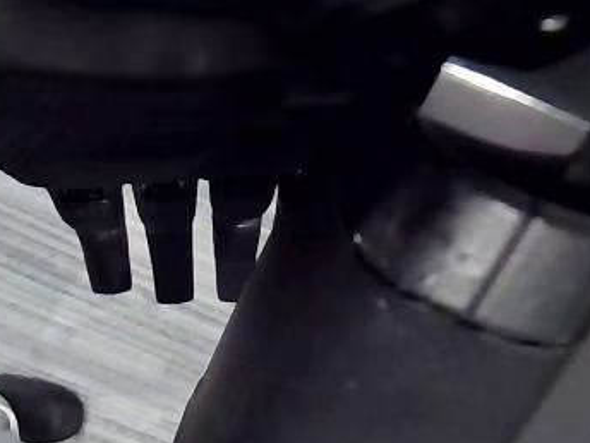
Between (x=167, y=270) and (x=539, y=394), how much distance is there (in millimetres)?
113

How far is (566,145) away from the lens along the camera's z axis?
0.180 feet

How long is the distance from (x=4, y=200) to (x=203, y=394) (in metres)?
0.561

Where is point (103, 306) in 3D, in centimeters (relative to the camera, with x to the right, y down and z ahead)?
(-21.6, 9.4, 55.6)

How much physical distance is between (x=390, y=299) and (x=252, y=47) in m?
0.030

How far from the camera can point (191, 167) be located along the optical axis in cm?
8.2

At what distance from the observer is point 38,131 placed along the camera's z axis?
0.229 feet

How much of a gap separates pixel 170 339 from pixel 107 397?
0.097 m

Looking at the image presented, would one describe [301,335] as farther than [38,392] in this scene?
No

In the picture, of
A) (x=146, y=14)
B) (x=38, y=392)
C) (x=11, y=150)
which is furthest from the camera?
(x=38, y=392)

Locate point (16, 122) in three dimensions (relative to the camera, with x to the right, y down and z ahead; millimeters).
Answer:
(-37, -13, 67)

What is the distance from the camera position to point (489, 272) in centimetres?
5.4

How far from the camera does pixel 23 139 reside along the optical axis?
0.235 feet

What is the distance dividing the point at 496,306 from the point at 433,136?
0.019 metres

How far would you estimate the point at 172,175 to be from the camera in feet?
0.280

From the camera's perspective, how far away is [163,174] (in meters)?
0.084

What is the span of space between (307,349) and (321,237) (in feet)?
0.045

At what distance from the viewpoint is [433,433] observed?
2.39 inches

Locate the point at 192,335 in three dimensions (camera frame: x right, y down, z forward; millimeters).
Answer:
(-120, 134, 589)

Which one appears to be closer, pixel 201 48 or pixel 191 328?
pixel 201 48

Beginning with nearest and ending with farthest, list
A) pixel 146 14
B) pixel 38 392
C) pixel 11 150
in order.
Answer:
pixel 146 14
pixel 11 150
pixel 38 392

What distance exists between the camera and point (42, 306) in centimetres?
52.8

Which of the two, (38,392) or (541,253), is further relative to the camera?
(38,392)
